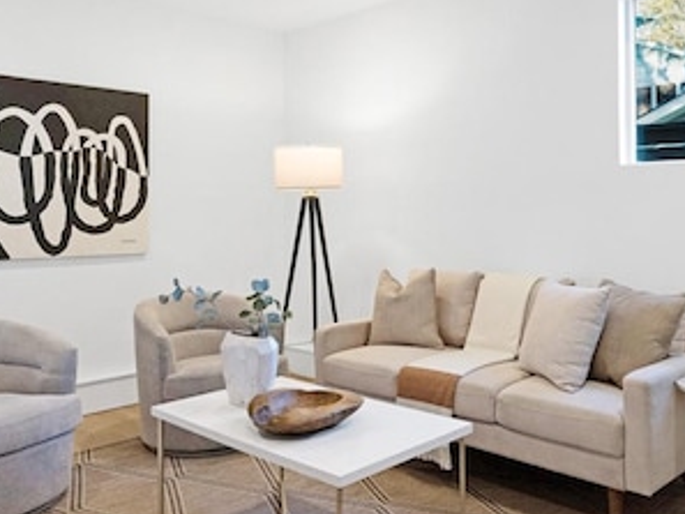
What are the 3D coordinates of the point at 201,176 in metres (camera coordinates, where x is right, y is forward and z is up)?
(-0.97, 5.12, 0.58)

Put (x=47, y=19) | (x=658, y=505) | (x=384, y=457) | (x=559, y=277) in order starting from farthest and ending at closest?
(x=47, y=19) → (x=559, y=277) → (x=658, y=505) → (x=384, y=457)

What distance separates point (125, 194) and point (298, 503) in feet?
8.13

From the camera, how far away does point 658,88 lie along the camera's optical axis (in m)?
3.40

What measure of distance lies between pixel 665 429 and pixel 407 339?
61.4 inches

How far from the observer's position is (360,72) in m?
4.88

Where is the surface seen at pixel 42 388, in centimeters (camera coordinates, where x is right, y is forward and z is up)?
(-133, 341, -59)

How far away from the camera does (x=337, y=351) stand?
12.8 feet

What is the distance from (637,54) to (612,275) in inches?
45.8

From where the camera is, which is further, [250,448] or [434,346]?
[434,346]

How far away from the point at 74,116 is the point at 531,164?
2788mm

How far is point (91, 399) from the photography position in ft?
15.3

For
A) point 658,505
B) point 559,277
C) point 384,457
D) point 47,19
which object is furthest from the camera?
point 47,19

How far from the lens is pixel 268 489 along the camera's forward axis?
3323 mm

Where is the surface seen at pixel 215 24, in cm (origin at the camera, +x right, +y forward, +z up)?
(-89, 515, 169)

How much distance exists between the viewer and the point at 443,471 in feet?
11.3

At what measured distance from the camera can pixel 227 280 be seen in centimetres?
525

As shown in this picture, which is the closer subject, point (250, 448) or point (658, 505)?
point (250, 448)

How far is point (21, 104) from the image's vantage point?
432 centimetres

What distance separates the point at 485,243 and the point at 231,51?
2461 millimetres

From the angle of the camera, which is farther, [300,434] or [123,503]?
[123,503]

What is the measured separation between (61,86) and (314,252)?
1888 millimetres

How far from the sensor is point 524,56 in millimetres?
3833
